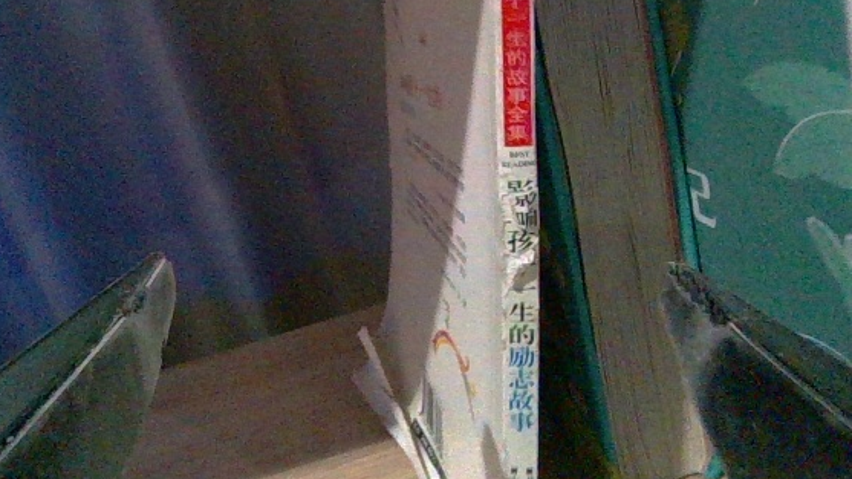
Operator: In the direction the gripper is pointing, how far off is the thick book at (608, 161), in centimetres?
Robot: Something like 6.9 centimetres.
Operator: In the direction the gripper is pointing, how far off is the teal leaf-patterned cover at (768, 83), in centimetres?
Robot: Something like 4.3 centimetres.
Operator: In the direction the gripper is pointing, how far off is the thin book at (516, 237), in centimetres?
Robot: Something like 2.9 centimetres.
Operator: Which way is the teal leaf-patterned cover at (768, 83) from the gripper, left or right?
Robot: It's right for the teal leaf-patterned cover at (768, 83).
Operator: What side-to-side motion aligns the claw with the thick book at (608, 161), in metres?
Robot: Roughly 0.060 metres to the right.
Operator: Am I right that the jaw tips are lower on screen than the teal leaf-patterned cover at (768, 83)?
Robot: Yes.
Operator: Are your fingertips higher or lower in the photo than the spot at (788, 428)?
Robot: In the photo, the fingertips appear higher than the spot at (788, 428).
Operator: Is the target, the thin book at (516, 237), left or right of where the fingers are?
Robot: I'm going with right.
